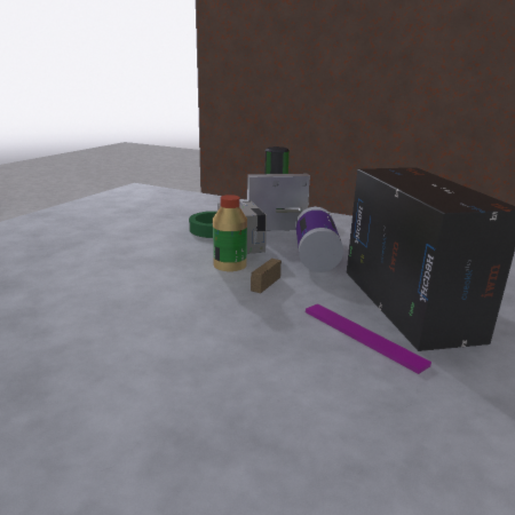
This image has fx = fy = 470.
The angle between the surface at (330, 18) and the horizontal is 90°.
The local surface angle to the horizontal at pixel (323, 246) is 90°.
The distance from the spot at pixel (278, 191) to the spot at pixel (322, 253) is 8.5 inches.
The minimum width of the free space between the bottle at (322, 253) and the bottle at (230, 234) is 3.2 inches.
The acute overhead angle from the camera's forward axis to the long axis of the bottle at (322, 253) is 1°.
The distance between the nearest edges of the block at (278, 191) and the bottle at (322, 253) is 0.6 inches.
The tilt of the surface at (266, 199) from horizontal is 90°.
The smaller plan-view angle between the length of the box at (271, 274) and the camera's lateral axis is 61°.
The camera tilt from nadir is 68°.
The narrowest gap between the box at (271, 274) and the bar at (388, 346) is 3.1 inches.
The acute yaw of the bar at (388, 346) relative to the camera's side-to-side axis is 51°.
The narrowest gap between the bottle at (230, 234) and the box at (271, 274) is 2.0 inches.
